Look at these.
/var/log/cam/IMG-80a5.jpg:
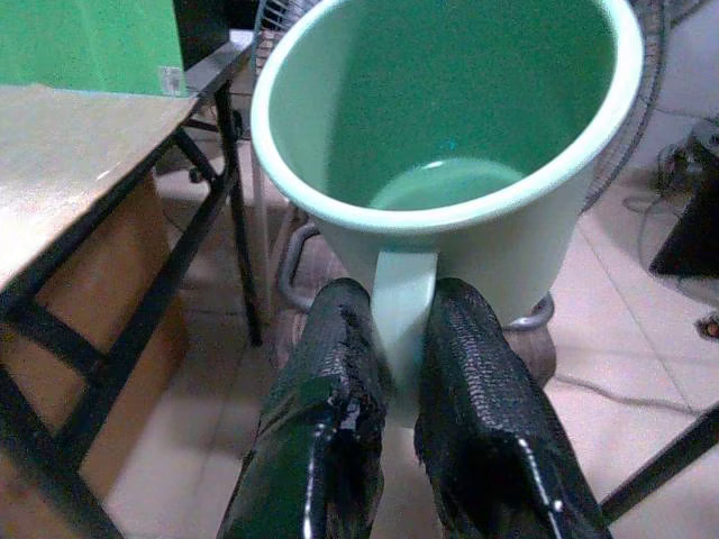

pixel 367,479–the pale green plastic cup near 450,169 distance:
4.9 in
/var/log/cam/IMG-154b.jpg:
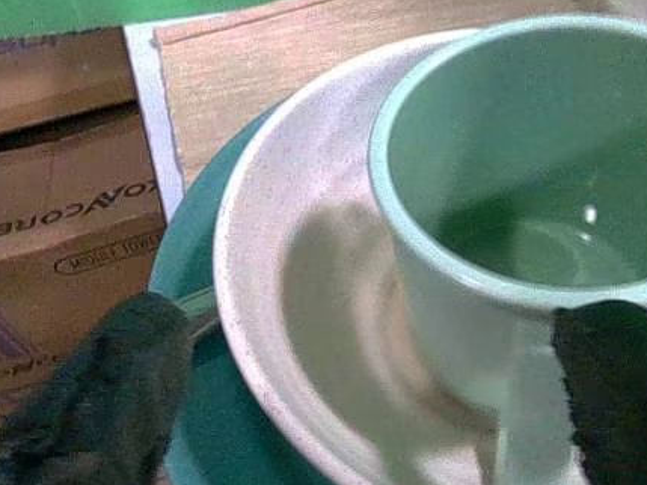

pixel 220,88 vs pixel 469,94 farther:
pixel 220,88
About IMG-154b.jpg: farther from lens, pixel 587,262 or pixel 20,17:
pixel 20,17
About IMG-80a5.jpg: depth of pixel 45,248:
11.2 in
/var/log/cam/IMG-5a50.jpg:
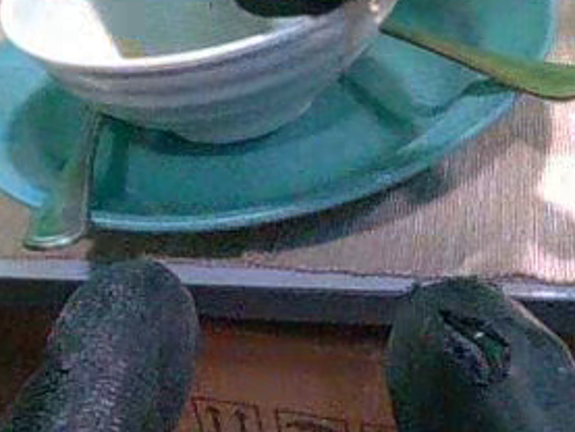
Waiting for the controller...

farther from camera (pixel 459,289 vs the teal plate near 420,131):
the teal plate near 420,131
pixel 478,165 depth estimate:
12.1 in
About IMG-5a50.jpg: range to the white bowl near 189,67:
9.9 in
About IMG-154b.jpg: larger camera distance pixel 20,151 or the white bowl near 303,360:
pixel 20,151
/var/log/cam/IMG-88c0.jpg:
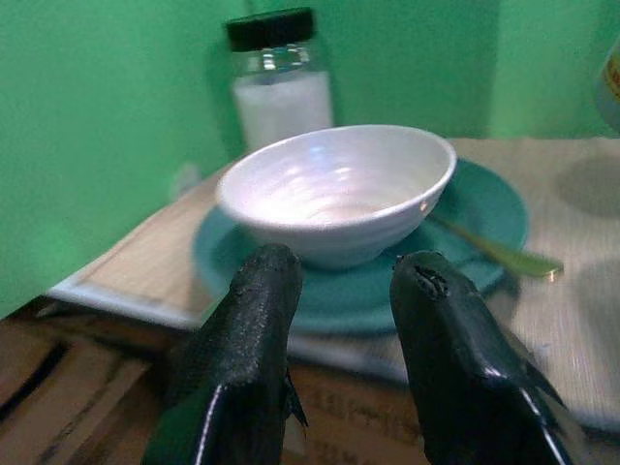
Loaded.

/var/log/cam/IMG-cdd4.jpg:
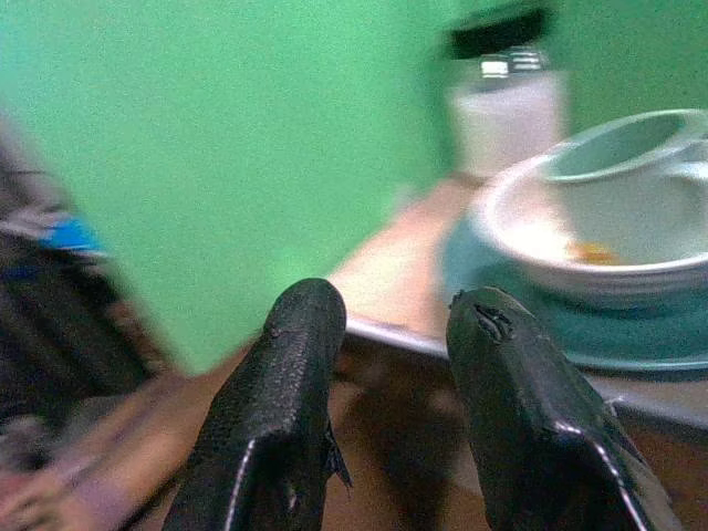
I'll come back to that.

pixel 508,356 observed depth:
2.7 in
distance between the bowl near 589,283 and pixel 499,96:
9.6 in
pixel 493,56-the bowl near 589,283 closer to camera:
the bowl near 589,283
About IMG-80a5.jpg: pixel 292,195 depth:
3.5 in
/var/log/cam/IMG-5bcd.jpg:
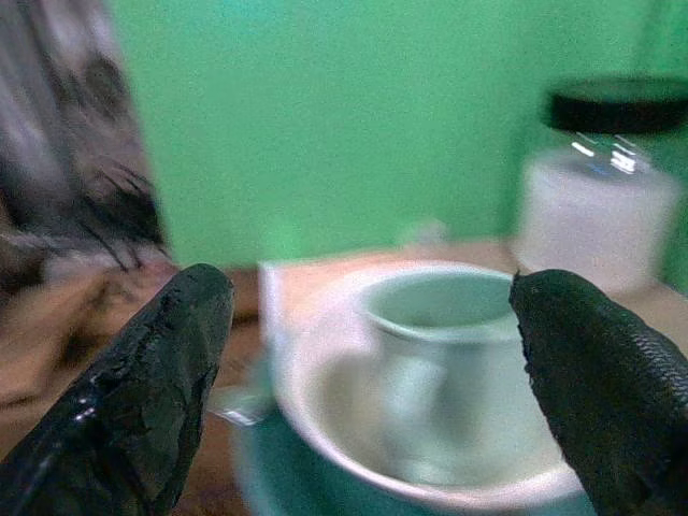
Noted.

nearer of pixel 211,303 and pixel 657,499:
pixel 657,499
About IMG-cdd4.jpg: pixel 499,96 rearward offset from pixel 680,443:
7.7 in
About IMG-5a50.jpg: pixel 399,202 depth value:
11.7 in
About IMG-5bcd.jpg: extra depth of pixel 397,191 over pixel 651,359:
12.6 in
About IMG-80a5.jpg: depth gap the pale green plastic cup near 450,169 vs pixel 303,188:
3.0 in
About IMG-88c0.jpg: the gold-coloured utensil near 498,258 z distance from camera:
8.9 in
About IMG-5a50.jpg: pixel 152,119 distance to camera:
11.1 in
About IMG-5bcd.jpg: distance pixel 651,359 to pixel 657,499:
0.8 in
